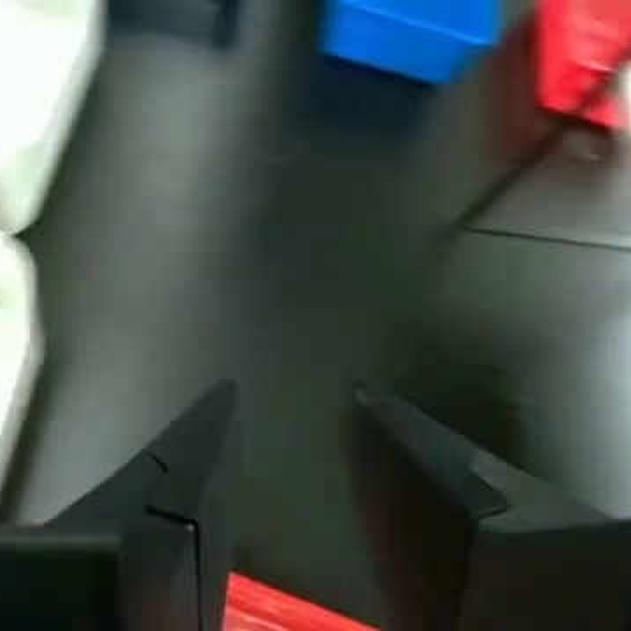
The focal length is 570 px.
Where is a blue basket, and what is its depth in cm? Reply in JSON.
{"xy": [416, 37], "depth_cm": 40.7}
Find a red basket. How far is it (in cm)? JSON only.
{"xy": [582, 62], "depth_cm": 40.7}
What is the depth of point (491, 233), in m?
0.394
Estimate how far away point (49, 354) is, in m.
0.313
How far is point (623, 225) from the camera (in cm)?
41.5
